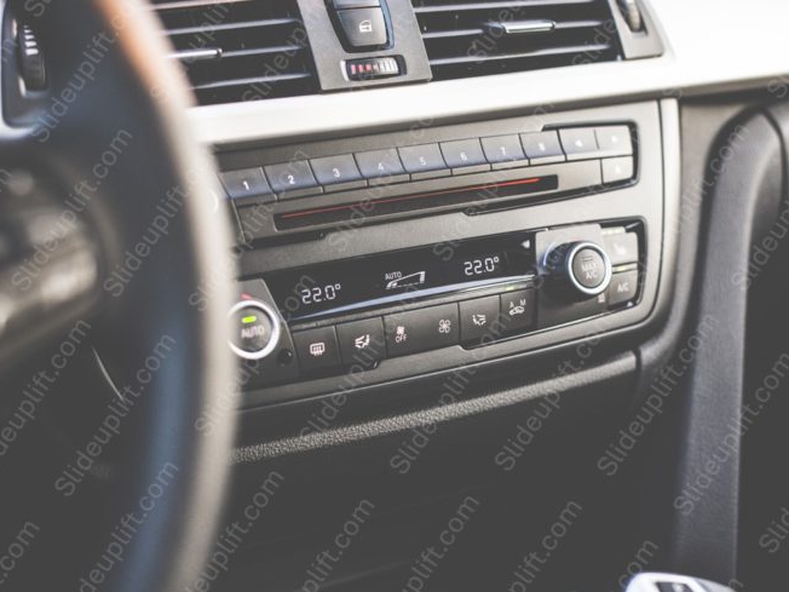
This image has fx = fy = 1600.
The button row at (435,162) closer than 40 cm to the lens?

No

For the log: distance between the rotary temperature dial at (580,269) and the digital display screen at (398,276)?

8.7 cm

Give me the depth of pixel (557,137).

73.6 cm

